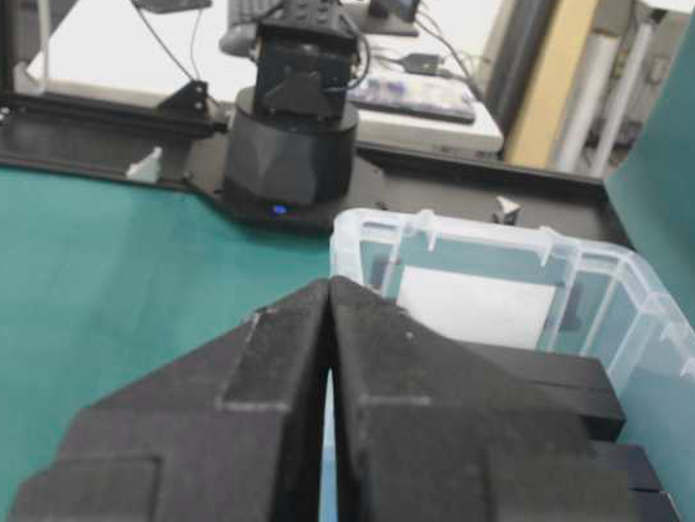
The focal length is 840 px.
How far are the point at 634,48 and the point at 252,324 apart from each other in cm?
253.9

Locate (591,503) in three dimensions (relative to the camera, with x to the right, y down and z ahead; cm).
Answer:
(2.3, 2.3, 7.8)

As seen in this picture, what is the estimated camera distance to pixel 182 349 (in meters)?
0.605

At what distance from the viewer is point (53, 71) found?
3.640 ft

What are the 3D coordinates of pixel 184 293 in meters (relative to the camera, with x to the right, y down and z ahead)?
(-0.130, 0.026, 0.666)

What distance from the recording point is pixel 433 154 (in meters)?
0.958

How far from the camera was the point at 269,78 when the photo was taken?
770mm

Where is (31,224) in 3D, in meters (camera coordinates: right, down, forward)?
(-0.271, -0.032, 0.717)

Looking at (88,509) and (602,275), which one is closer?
(88,509)

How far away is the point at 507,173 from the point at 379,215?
49.9cm

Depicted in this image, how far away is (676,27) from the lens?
2.959 m

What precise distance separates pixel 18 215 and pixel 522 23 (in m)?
1.400

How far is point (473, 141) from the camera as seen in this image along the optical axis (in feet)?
3.951

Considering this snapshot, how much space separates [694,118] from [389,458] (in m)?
0.791

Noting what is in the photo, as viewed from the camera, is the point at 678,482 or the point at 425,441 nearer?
the point at 425,441

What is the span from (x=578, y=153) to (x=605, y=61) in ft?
1.072

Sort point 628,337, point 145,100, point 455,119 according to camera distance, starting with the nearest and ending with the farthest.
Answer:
point 628,337, point 145,100, point 455,119

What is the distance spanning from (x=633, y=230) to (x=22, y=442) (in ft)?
2.093

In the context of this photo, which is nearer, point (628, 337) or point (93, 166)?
point (628, 337)

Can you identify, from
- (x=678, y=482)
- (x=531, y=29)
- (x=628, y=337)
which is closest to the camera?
(x=678, y=482)

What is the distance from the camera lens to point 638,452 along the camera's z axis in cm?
41.0

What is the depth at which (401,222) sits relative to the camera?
0.488 meters

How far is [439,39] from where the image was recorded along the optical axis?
153.0 cm
